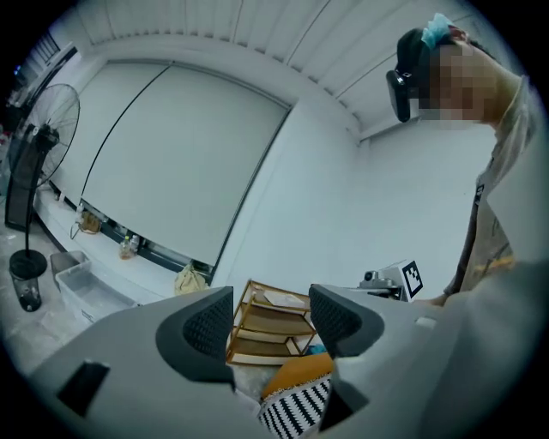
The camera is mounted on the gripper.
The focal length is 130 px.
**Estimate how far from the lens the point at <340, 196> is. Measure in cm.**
130.8 centimeters

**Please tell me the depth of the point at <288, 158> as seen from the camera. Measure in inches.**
43.3 inches

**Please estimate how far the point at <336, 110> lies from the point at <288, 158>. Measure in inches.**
41.8 inches

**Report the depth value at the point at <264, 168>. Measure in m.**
1.027 meters

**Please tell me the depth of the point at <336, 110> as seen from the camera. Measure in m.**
1.236 meters

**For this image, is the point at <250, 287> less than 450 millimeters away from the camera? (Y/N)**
N

